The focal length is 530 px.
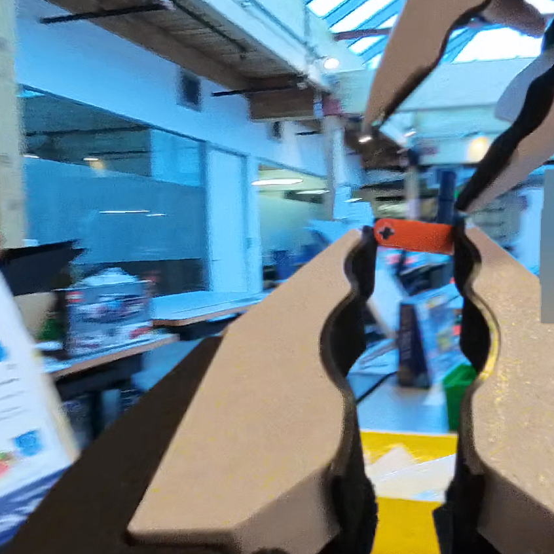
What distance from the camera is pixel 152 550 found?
6.9 cm

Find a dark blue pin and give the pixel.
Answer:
[444,192]

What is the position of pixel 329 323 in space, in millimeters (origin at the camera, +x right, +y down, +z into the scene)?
(11, 8, 98)

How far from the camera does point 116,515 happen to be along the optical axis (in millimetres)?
73

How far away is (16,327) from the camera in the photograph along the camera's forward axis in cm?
61.5

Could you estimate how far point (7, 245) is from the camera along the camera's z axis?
329.7 cm

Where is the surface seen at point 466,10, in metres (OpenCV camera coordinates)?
(0.055, -0.077, 0.142)

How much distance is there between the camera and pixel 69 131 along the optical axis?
5474mm

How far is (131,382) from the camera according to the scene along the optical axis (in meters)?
2.542

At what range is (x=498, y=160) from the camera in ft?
0.505

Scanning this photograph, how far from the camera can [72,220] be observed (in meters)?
5.489
